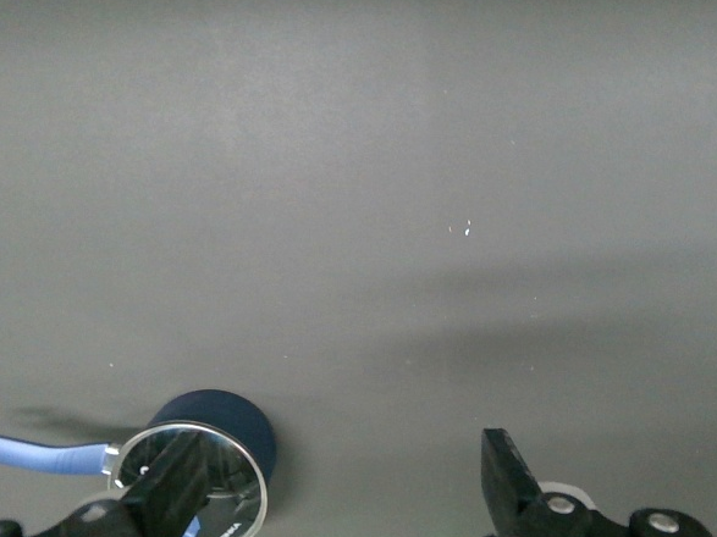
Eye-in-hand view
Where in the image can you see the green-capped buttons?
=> not in this picture
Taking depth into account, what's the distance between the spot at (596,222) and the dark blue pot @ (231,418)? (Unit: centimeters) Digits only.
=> 45.9
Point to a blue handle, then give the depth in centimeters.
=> (43,450), 49.8 centimetres
